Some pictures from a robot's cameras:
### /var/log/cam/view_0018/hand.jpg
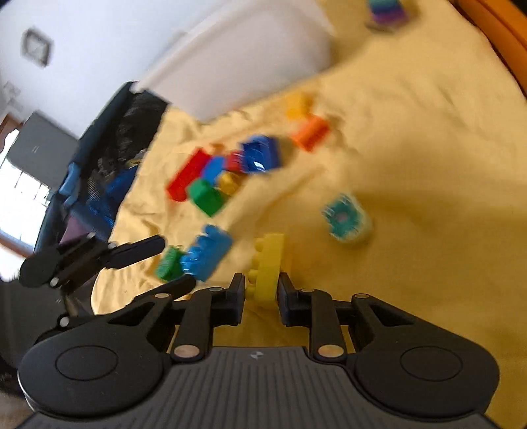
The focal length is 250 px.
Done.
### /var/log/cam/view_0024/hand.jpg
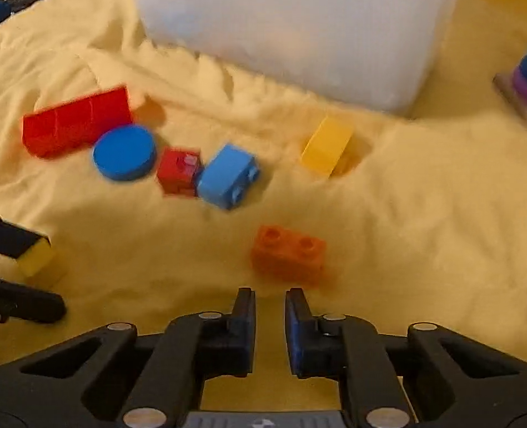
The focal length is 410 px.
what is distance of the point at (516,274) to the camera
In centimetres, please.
approx. 18.4 centimetres
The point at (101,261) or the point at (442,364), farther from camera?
the point at (101,261)
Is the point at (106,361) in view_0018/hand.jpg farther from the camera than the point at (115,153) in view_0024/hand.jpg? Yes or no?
no
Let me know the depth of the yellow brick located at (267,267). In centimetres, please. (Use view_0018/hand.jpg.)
approx. 13.7 centimetres
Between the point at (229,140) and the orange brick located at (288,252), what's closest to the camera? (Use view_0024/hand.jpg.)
the orange brick located at (288,252)
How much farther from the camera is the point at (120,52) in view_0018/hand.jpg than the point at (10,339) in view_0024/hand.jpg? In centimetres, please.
63.2 centimetres
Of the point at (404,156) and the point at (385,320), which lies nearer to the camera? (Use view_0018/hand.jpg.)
the point at (385,320)
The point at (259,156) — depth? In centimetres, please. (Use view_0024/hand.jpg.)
approx. 23.1 centimetres
